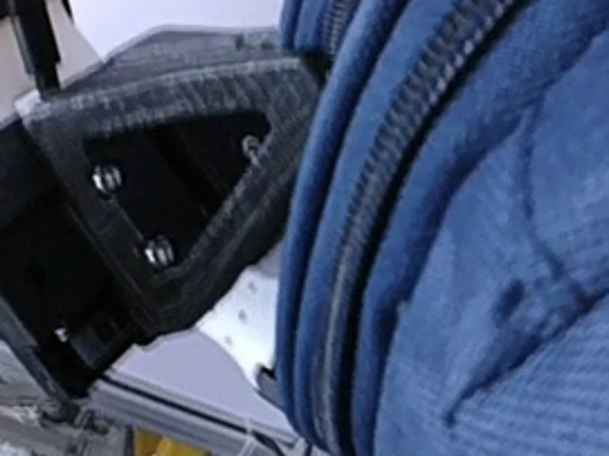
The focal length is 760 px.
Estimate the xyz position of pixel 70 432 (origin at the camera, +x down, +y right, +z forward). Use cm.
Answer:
(35.5, -42.3, 128.5)

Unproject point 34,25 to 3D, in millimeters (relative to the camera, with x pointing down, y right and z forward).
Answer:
(-51, -70, 183)

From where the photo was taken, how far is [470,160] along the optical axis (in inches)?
2.50

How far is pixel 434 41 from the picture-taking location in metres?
0.066

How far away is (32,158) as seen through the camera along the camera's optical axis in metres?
0.170

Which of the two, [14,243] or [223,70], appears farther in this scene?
[14,243]

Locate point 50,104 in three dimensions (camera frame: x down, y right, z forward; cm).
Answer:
(-2.8, -5.8, 16.6)

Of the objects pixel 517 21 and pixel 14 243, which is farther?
pixel 14 243

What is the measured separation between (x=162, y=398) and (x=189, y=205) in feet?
1.756

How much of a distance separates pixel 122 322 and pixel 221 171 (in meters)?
0.048

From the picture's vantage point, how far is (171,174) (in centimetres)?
17.6

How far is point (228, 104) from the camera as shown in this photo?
0.146m

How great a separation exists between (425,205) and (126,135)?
116mm

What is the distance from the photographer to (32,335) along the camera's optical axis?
0.574ft

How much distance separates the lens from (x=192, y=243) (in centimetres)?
17.7

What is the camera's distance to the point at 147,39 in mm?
193

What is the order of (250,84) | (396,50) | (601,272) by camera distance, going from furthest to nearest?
1. (250,84)
2. (396,50)
3. (601,272)

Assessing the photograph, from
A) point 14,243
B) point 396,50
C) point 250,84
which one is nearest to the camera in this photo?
point 396,50

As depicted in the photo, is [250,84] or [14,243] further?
[14,243]

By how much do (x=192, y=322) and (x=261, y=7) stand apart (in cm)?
37.7

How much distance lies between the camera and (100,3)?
50.9 centimetres

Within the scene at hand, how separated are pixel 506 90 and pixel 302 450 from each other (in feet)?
2.165

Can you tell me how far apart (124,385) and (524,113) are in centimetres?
65.3
